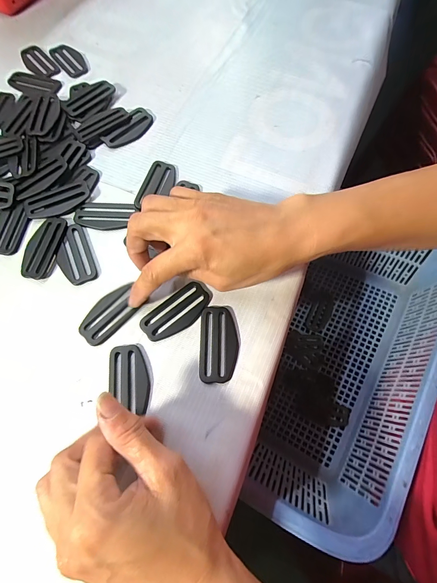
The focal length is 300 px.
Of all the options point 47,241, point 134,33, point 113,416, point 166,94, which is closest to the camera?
point 113,416

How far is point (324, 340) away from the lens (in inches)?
16.60

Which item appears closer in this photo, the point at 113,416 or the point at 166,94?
the point at 113,416

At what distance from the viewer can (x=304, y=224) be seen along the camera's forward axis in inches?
8.30

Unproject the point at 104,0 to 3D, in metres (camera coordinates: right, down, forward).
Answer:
(-0.157, -0.400, 0.415)

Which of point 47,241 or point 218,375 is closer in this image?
point 218,375

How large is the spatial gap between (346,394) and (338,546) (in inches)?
6.72

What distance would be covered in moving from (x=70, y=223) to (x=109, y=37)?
278 millimetres

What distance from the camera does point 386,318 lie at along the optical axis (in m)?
0.418

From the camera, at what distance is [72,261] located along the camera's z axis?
26.3cm

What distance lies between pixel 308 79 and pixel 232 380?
1.148ft

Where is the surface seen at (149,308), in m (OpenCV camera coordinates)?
(-0.057, 0.014, 0.249)

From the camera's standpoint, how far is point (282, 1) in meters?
0.413

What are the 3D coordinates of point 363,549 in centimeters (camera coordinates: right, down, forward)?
(12.0, 21.2, 24.8)

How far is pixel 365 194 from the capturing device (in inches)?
8.85

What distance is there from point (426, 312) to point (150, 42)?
472 mm

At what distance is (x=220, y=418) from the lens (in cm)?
21.8

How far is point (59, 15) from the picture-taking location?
39.4 centimetres

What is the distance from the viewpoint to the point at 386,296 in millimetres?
429

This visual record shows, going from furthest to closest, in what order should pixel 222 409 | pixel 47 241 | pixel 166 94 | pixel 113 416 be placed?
1. pixel 166 94
2. pixel 47 241
3. pixel 222 409
4. pixel 113 416

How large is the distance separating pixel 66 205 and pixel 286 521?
13.43 inches

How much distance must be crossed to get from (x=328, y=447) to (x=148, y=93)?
18.23 inches

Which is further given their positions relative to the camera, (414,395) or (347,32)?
(347,32)
